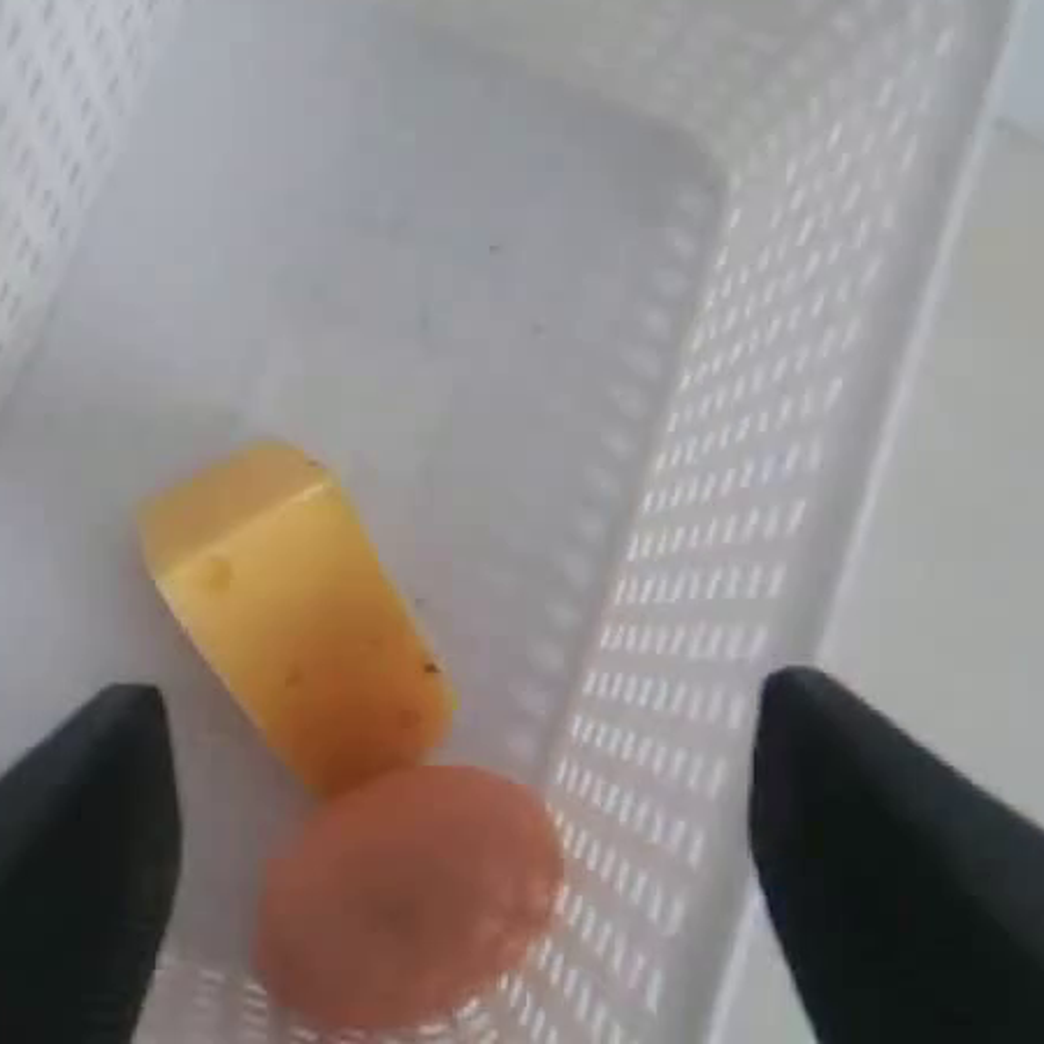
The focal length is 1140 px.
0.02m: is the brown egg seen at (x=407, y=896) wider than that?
yes
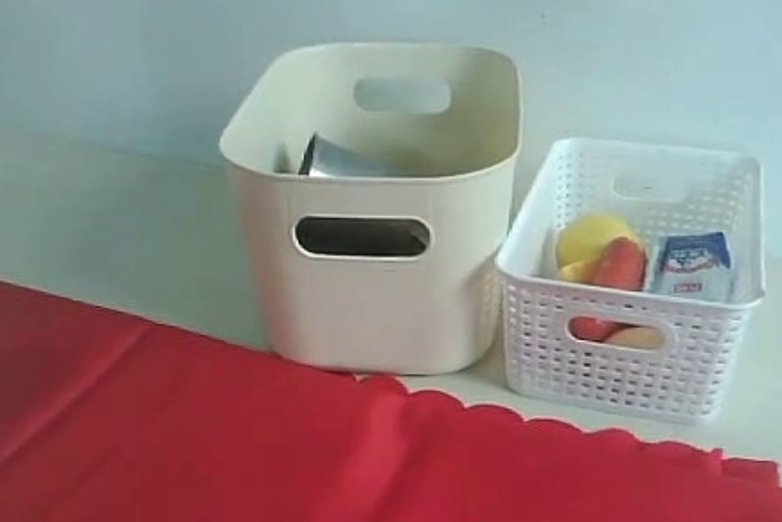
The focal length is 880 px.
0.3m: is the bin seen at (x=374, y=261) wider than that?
no
